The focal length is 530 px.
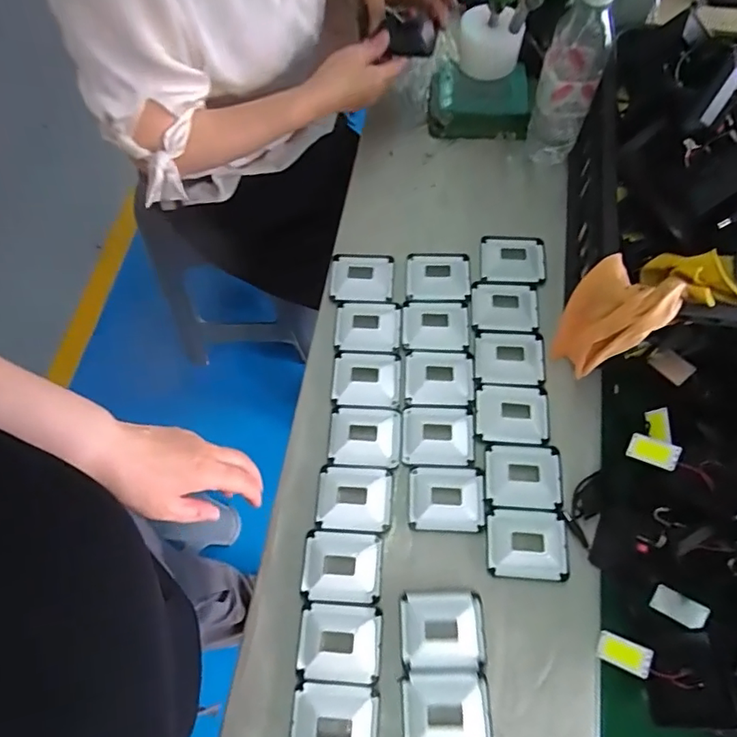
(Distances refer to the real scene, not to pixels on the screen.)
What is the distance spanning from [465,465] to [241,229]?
1.732 feet

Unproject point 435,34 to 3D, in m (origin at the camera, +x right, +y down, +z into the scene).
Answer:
(0.091, -0.457, 0.731)

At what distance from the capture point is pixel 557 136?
718mm

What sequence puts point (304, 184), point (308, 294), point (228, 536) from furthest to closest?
point (228, 536), point (308, 294), point (304, 184)

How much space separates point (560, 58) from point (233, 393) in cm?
108.1

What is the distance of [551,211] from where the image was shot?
0.716 meters

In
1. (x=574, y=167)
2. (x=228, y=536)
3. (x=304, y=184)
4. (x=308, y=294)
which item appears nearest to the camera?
(x=574, y=167)

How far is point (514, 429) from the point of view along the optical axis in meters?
0.571

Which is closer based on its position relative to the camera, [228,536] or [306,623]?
[306,623]

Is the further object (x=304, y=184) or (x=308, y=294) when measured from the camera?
(x=308, y=294)

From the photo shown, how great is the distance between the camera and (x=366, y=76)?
26.37 inches

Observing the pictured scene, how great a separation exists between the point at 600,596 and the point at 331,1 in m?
0.893

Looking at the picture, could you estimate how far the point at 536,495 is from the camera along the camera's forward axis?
54.5 centimetres

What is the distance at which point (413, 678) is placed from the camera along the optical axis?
0.487 m

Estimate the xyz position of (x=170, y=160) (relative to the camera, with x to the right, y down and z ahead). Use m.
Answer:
(-0.237, -0.248, 0.634)

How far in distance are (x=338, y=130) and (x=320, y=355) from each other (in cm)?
40.2

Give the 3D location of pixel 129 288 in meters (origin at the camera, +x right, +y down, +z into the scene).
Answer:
(-0.620, -0.205, 1.363)

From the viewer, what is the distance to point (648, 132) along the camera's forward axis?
22.93 inches

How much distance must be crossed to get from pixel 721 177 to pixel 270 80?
0.549 metres

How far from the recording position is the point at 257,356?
1377mm

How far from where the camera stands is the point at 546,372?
60.6 centimetres

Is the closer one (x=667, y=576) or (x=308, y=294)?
(x=667, y=576)

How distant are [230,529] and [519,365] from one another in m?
0.912
